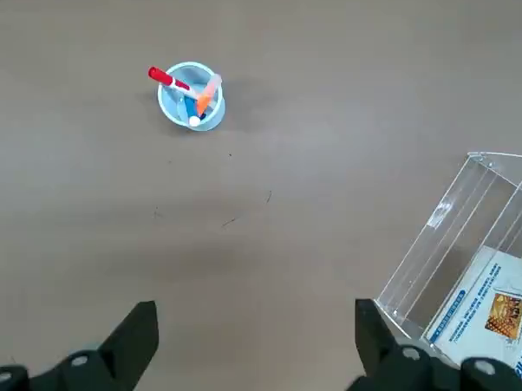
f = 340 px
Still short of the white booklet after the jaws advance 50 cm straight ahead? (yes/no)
No
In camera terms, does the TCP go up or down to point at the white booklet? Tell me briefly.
Down, as the camera sees it.
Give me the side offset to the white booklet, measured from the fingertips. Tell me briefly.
Around 30 cm to the right.
